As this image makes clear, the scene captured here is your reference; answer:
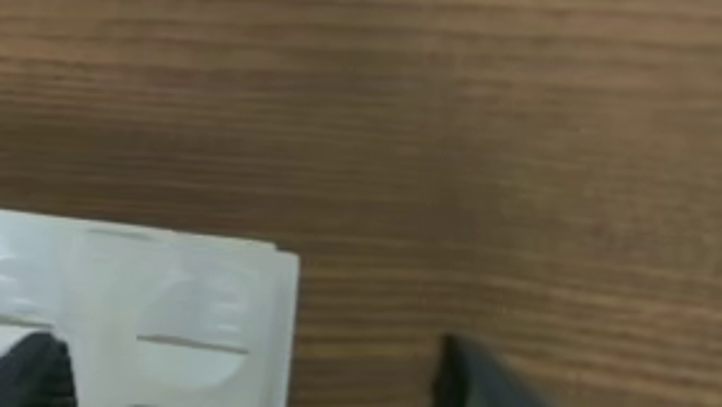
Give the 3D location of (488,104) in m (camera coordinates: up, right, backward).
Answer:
(0.031, 0.039, -0.262)

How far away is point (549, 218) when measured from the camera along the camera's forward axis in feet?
0.825

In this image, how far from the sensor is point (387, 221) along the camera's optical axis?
0.795 feet

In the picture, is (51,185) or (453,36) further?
(453,36)

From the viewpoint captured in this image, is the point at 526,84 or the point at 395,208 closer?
the point at 395,208

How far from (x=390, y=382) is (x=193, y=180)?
0.078 m

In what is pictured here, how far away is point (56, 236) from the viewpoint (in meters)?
0.131

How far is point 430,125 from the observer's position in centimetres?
25.6

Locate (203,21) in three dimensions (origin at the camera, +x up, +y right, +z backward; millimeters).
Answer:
(58, -50, -255)

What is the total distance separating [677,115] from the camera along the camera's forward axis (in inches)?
10.72

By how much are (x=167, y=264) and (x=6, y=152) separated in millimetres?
120

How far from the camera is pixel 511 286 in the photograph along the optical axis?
242 mm

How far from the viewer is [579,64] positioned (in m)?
0.273

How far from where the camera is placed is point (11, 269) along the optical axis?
0.129 metres

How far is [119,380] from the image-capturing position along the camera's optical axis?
0.130 metres

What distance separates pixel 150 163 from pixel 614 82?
0.149 m

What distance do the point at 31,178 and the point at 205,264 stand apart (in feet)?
0.378

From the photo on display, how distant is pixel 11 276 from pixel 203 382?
3.5 cm

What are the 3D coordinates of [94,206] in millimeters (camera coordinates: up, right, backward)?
(-1, -76, -227)

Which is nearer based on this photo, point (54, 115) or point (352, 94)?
point (54, 115)

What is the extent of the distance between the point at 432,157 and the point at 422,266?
0.034 m
